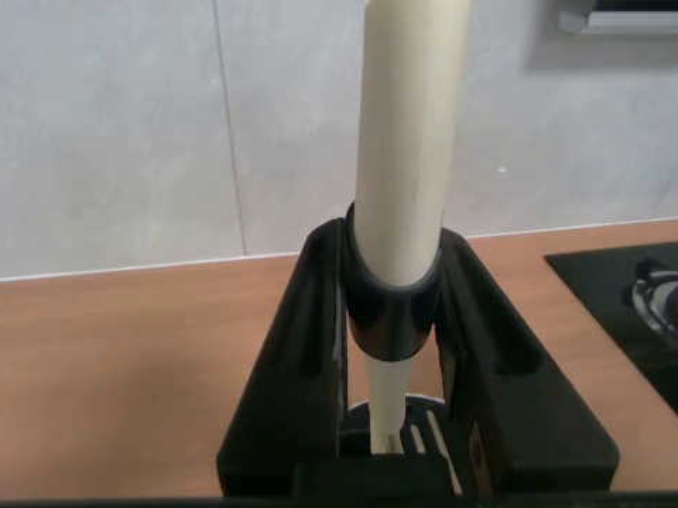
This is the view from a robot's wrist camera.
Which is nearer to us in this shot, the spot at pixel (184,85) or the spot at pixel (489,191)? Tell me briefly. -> The spot at pixel (184,85).
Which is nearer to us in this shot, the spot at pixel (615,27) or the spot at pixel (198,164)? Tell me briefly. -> The spot at pixel (615,27).
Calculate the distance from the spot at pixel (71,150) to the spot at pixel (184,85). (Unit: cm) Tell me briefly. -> Around 17.8 centimeters, point to point.
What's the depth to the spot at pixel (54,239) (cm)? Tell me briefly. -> It's 70.2 centimeters away.
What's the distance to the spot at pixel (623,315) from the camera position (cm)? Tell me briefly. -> The spot at pixel (623,315) sits about 69.3 centimeters away.
